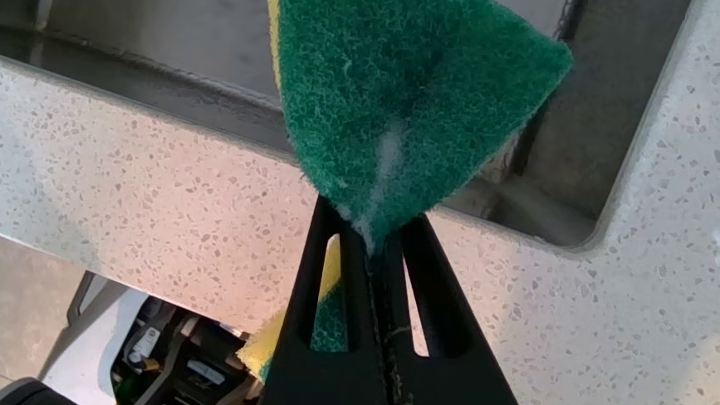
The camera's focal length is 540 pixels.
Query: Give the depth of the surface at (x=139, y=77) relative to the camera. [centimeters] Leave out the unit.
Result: 42.5
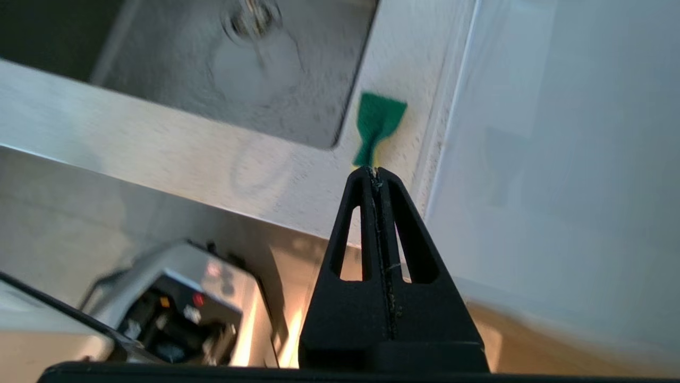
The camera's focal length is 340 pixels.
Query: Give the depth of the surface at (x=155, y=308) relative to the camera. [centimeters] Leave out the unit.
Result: 103.1
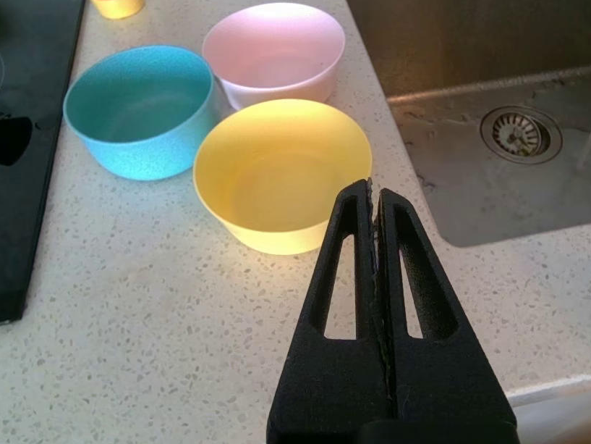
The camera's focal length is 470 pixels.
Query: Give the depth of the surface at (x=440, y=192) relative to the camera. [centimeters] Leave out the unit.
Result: 60.5
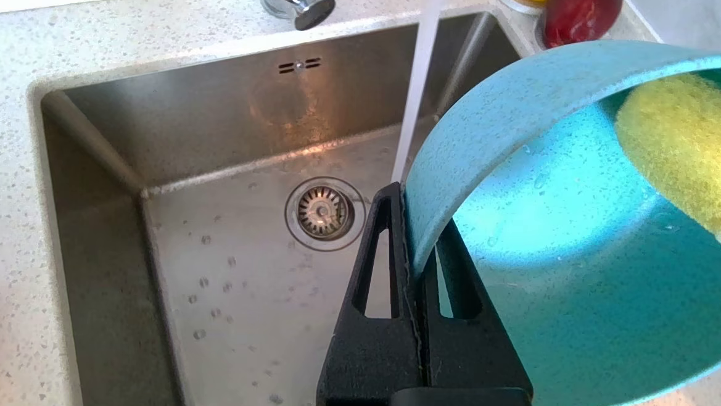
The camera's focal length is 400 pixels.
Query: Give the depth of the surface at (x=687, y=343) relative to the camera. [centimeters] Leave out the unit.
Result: 11.8
